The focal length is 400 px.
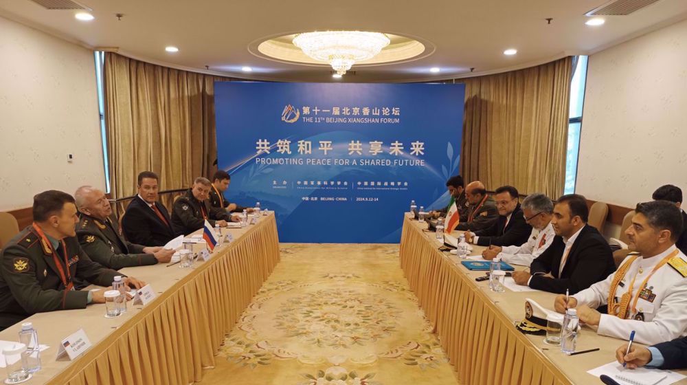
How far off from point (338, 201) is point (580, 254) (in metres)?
4.68

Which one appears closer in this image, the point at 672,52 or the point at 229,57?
the point at 672,52

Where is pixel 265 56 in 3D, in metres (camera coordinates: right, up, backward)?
(-1.12, 1.94, -5.67)

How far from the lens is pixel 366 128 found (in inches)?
256

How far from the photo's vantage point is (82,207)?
252cm

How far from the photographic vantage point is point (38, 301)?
1841 mm

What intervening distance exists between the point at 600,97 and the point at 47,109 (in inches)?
263

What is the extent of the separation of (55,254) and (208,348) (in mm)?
1227

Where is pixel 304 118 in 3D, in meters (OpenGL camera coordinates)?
(-0.64, 1.21, -6.48)

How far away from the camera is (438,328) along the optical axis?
3273 millimetres

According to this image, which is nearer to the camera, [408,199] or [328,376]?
[328,376]

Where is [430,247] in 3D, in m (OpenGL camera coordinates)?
(0.81, -0.51, -3.71)

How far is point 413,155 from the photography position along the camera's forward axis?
21.5ft

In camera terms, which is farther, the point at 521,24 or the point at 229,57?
the point at 229,57

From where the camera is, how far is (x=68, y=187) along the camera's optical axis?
474cm

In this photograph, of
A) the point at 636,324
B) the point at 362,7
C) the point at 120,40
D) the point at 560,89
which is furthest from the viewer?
the point at 560,89

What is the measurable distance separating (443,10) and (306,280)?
10.8 ft

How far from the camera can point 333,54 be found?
188 inches

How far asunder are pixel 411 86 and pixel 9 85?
5.13 m

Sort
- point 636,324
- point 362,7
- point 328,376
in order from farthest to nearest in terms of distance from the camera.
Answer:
point 362,7 → point 328,376 → point 636,324

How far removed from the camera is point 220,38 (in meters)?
4.65

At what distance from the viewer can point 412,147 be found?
21.4 ft

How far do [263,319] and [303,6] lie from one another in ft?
9.47
